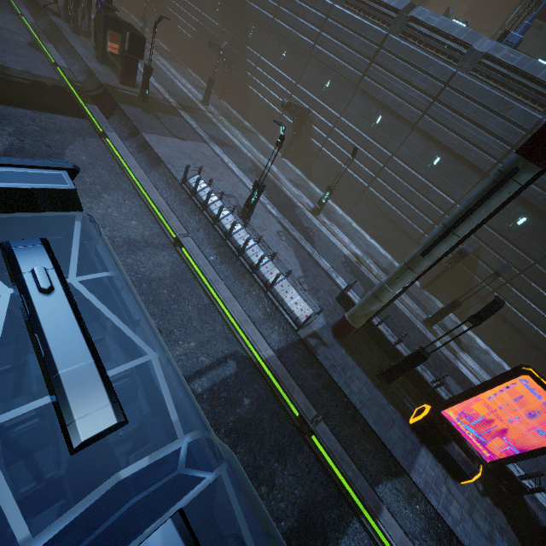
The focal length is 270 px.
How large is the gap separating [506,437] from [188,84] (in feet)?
130

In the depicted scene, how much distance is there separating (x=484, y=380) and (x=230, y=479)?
53.0 feet

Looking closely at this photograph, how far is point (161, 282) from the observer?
11.9 m

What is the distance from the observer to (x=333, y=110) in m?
24.2

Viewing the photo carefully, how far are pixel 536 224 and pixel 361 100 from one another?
1537 centimetres

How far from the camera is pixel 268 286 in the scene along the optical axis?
42.5 feet

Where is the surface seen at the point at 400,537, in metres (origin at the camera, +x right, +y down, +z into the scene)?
(3.97, 8.23, 8.51)

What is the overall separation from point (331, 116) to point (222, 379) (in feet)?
77.5

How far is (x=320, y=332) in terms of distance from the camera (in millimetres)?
12672

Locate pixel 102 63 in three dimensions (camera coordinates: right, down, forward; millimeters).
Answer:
(-14242, -17525, 22844)

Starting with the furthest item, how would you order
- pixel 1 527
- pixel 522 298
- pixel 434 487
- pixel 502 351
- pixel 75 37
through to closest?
1. pixel 75 37
2. pixel 502 351
3. pixel 522 298
4. pixel 434 487
5. pixel 1 527

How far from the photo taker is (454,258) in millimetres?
19188

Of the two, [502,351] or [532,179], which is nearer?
[532,179]

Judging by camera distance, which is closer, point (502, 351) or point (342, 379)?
point (342, 379)

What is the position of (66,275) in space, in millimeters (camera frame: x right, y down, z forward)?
(-4381, 45, 5781)

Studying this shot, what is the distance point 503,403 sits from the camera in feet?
51.2

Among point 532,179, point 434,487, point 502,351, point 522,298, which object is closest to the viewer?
point 532,179

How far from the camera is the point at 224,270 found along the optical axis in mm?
13719

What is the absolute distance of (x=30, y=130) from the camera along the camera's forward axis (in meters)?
14.7

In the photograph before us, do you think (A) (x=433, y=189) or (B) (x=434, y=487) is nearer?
(B) (x=434, y=487)

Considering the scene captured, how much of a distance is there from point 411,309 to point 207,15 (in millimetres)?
39312

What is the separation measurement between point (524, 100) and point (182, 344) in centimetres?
2345

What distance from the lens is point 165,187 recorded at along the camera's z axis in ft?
53.0
